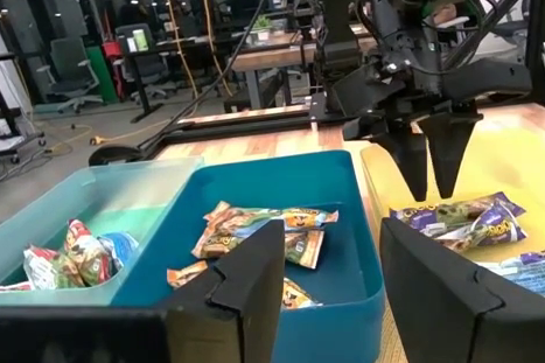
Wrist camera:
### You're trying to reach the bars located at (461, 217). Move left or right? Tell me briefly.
Right.

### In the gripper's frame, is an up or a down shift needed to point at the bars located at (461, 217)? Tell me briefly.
Move down.

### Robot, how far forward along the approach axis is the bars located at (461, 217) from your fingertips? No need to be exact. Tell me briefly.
Roughly 9in ahead of the tips.

